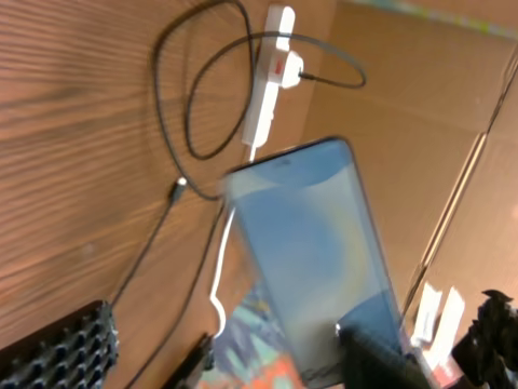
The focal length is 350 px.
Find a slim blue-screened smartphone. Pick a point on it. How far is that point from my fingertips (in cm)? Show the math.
Where the fingertips would meet: at (282, 319), depth ≈ 9.5 cm
Slim blue-screened smartphone: at (296, 193), depth ≈ 20.1 cm
Forward = object depth - fingertip depth = 20.1 - 9.5 = 10.6 cm
Right of the fingertips ≈ 0.7 cm
Down from the fingertips ≈ -3.4 cm
Straight-line distance = √(forward² + right² + down²) = √(10.6² + 0.7² + (-3.4)²) = 11.2 cm
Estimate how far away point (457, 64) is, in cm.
83.4
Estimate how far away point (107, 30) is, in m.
0.24
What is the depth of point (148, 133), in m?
0.33
